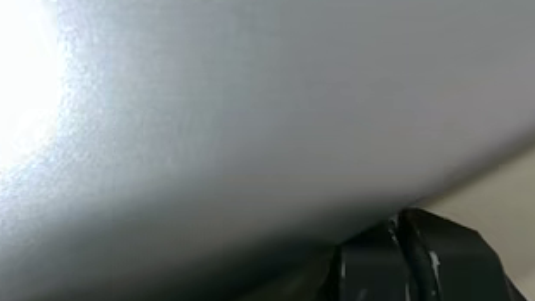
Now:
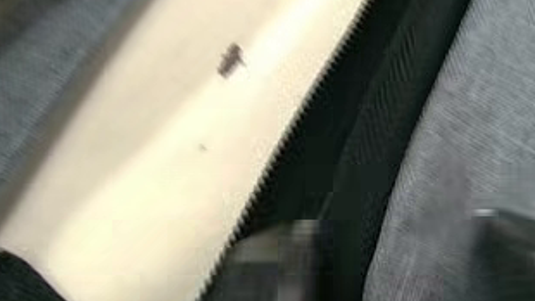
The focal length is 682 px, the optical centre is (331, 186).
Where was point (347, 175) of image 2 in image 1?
out of view
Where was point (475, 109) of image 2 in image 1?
out of view
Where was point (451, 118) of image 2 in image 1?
out of view
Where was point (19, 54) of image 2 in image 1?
out of view
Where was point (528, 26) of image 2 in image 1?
out of view
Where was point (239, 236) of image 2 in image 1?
out of view
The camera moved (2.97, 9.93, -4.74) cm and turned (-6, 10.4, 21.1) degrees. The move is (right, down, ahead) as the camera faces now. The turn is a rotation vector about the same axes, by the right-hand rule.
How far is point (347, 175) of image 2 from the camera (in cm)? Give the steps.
In image 1: out of view, so can't triangulate
Depth by eye ≈ 10.0 cm
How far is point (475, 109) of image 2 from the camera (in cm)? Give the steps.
In image 1: out of view, so can't triangulate
Depth by eye ≈ 10.8 cm
